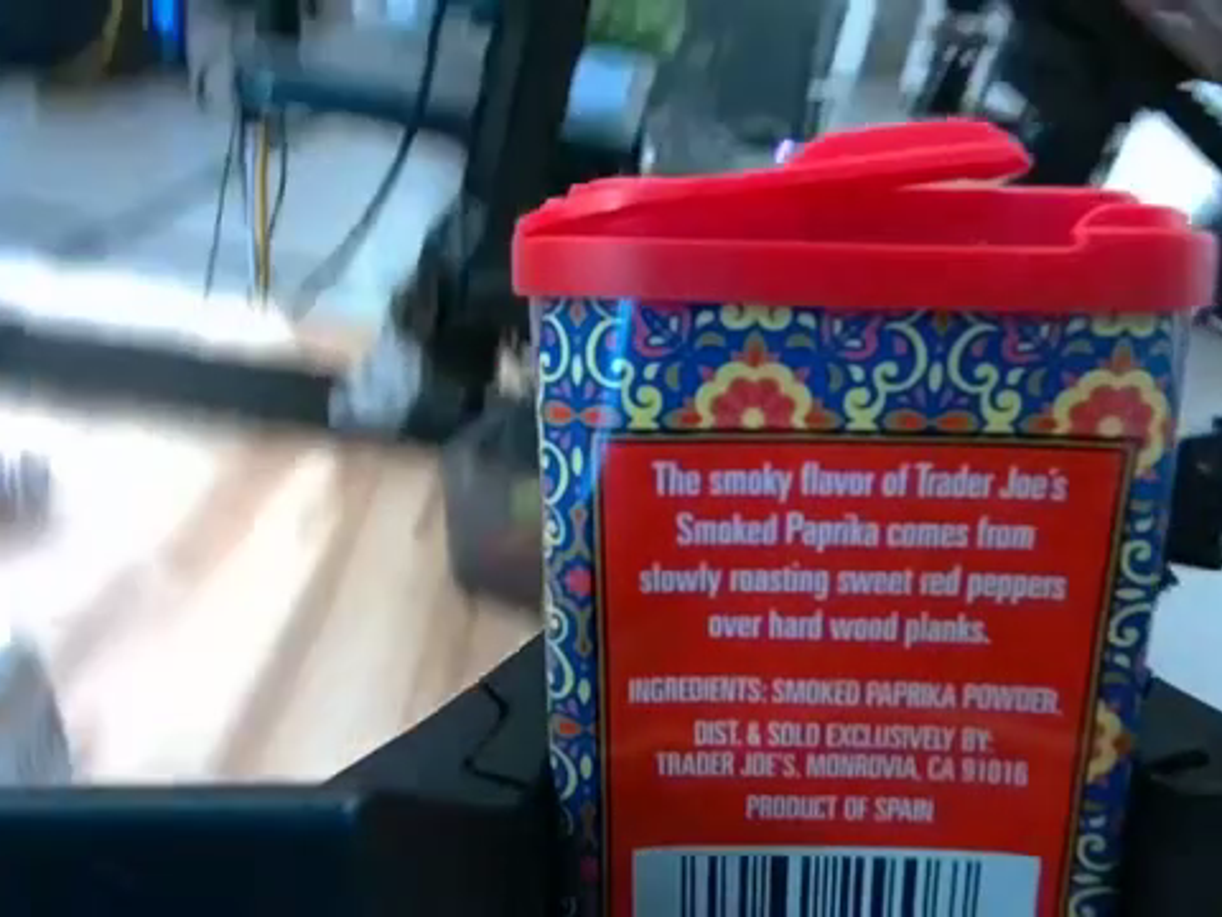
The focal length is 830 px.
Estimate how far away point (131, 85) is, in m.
4.034
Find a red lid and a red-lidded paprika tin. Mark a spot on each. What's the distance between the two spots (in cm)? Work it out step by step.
Red lid: pixel (851, 227), depth ~ 5.3 cm
Red-lidded paprika tin: pixel (864, 334), depth ~ 5.0 cm
Difference across the image ~ 0.7 cm
Depth difference = 5.3 - 5.0 = 0.3 cm
Total distance = sqrt(difference across the image**2 + depth difference**2) = sqrt(0.7**2 + 0.3**2) = 0.8 cm
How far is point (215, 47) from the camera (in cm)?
434.8
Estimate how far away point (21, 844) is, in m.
0.036
